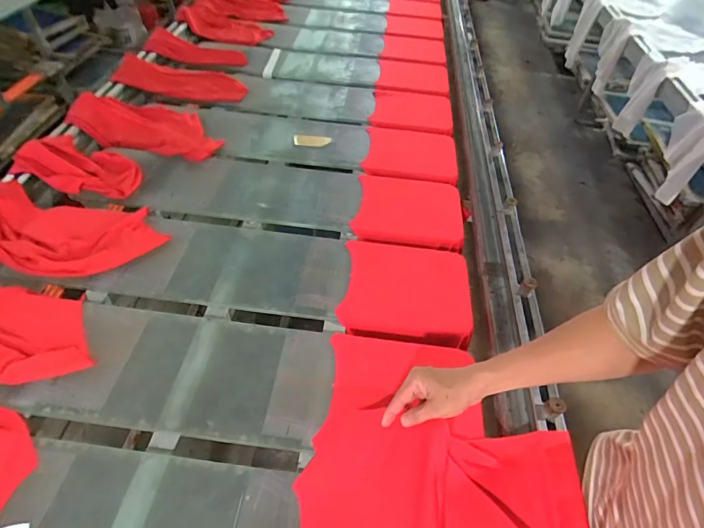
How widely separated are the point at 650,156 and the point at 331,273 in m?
1.821

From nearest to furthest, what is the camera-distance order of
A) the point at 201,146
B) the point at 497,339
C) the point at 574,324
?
the point at 574,324 → the point at 497,339 → the point at 201,146

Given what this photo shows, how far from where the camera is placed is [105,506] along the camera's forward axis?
0.542m

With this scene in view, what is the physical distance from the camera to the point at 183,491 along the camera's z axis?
0.543 metres

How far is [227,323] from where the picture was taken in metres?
0.712

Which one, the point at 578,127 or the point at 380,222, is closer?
the point at 380,222

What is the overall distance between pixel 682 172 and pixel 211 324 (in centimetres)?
143.5

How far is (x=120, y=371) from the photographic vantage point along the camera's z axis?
64.2 cm

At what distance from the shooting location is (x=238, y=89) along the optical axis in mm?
1241

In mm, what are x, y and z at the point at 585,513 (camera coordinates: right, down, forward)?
(308, 329, 526)

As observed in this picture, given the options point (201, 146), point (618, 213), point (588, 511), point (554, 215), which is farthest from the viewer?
point (554, 215)

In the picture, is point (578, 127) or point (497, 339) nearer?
point (497, 339)

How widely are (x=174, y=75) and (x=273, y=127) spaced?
425 millimetres

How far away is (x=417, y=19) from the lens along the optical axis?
160.8 centimetres

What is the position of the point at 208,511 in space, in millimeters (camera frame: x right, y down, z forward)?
(-190, 328, 529)

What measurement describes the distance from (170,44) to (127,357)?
1.129 meters

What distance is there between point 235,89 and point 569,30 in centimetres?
212.9

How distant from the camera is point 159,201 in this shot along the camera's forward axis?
2.998 ft

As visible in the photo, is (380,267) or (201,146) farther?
(201,146)

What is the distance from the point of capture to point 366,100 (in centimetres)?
121.7

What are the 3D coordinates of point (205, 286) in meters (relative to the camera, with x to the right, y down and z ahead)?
(-0.282, 0.043, 0.767)

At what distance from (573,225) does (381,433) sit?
1.693m

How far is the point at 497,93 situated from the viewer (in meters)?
2.602
